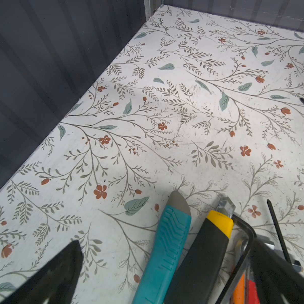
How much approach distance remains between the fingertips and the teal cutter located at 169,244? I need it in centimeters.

6 centimeters forward.

